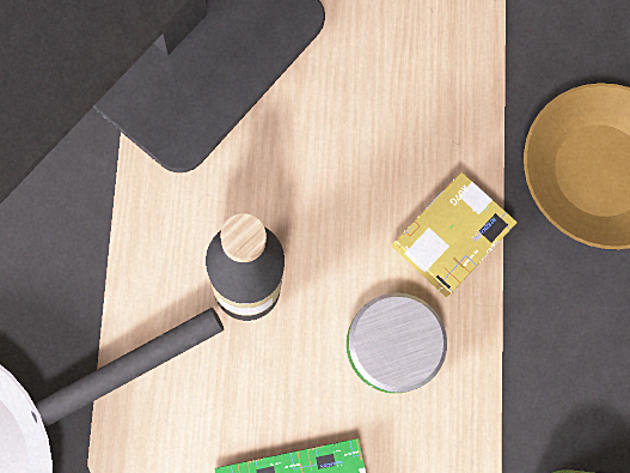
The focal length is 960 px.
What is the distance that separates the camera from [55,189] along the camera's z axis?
2.857 feet

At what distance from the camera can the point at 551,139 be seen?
0.898 m

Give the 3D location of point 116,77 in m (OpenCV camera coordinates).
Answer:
(-0.165, -0.132, 0.793)

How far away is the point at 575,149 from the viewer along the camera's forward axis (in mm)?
903

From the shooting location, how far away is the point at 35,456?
2.643ft

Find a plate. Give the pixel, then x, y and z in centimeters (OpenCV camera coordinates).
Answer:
(609, 165), at (27.5, -6.6, 90.2)

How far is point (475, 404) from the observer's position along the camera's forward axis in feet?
2.793

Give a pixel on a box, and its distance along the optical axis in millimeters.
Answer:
(453, 234), 854 millimeters

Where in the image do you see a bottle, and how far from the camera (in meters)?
[245,267], 0.667 meters

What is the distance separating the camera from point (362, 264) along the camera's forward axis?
87.1cm

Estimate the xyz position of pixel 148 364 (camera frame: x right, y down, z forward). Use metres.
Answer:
(-0.136, 0.105, 0.784)

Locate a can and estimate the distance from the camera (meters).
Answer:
(396, 343), 0.823 meters

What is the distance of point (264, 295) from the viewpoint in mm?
725

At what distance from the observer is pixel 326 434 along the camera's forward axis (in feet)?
2.752
